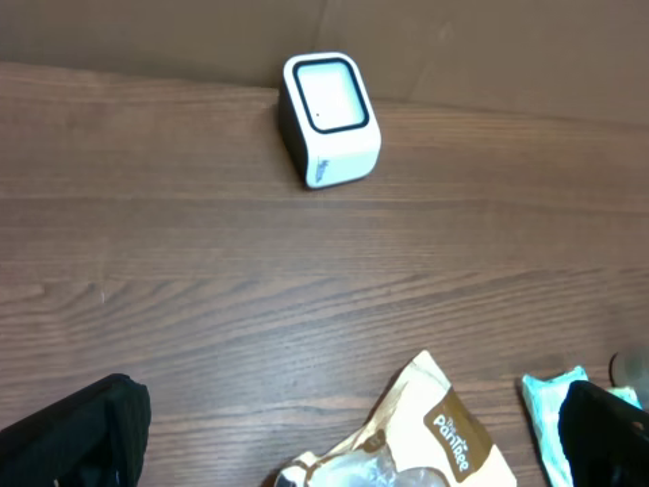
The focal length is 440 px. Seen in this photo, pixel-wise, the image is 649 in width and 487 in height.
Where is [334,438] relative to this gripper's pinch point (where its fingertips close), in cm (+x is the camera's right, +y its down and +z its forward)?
(0.5, 14.2, 30.0)

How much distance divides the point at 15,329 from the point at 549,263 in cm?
56.9

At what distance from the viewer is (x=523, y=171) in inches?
23.73

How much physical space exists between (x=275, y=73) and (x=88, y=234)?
0.924 feet

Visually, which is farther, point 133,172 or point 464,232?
point 464,232

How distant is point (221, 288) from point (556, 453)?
0.366m

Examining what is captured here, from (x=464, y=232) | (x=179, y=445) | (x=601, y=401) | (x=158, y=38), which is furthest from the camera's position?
(x=464, y=232)

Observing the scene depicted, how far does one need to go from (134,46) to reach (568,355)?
597 mm

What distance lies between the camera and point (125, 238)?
0.430m

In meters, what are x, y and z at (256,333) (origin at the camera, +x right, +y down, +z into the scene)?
(-0.064, 0.085, 0.420)

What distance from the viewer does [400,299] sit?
18.53 inches

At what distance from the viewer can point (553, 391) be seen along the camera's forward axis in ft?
1.402

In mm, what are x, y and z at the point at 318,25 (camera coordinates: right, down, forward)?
(-6, -241, 485)

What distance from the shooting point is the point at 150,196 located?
455 millimetres

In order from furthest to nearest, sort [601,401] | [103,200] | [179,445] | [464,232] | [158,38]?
1. [464,232]
2. [158,38]
3. [103,200]
4. [179,445]
5. [601,401]

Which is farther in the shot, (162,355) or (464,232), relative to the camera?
(464,232)

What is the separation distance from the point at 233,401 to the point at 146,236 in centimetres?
17.9

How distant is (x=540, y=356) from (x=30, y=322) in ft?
1.653

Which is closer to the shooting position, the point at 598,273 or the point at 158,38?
the point at 158,38

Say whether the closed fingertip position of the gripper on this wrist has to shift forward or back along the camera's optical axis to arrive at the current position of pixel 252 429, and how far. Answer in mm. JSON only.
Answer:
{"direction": "forward", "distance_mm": 288}

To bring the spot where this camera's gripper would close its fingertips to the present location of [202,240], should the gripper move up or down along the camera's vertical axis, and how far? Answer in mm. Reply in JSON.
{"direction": "up", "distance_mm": 37}

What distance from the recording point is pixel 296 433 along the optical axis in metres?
0.390

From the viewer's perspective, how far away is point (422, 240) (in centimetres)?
51.0

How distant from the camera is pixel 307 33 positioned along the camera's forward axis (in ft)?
1.617

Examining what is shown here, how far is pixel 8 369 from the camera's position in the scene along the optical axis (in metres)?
0.362

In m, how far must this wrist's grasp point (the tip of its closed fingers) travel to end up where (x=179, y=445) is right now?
0.325

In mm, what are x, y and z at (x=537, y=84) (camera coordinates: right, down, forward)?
(301, -224, 601)
